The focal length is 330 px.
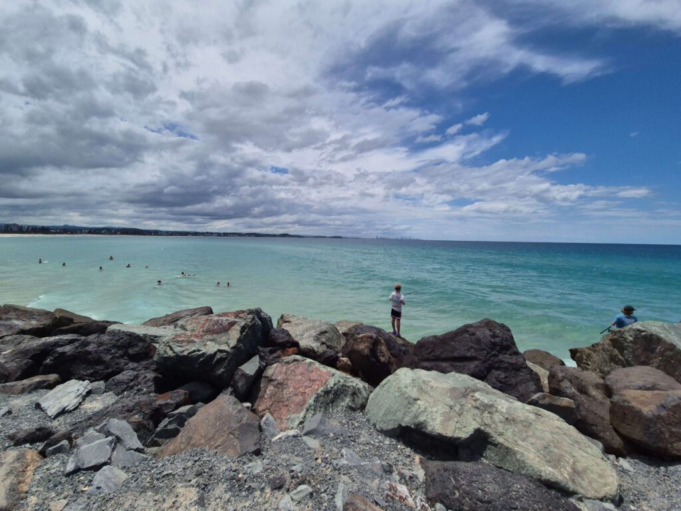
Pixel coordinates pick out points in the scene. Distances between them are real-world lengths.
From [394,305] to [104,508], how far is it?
11.3m

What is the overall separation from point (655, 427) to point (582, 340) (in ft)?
38.4

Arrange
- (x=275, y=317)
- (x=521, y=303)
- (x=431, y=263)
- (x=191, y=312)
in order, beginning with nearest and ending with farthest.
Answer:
(x=191, y=312)
(x=275, y=317)
(x=521, y=303)
(x=431, y=263)

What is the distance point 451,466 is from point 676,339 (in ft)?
22.1

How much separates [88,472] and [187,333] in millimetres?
2841

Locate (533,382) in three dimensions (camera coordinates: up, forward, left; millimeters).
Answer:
(-2443, 6305, -3712)

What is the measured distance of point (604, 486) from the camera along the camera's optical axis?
3.80m

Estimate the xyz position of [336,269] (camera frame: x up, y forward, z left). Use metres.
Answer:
(-1.67, 39.94, 0.53)

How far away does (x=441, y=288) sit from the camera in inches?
1031

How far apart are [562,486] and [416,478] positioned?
5.29 feet

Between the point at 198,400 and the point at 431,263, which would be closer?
the point at 198,400

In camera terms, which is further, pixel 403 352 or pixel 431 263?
pixel 431 263

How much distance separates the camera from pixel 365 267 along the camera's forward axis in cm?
4259

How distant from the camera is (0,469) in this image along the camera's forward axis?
3.59m

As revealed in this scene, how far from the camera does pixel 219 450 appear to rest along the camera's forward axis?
410 centimetres

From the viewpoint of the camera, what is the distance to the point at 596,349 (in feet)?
27.6

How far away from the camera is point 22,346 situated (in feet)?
23.1

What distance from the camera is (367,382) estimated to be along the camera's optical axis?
6.94 metres

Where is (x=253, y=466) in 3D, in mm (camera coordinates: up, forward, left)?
(-2417, 3742, 993)

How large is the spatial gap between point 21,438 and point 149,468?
210 centimetres

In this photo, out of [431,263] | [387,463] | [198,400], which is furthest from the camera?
[431,263]

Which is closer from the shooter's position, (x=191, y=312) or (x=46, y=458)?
(x=46, y=458)

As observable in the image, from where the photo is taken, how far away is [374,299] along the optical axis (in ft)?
70.1
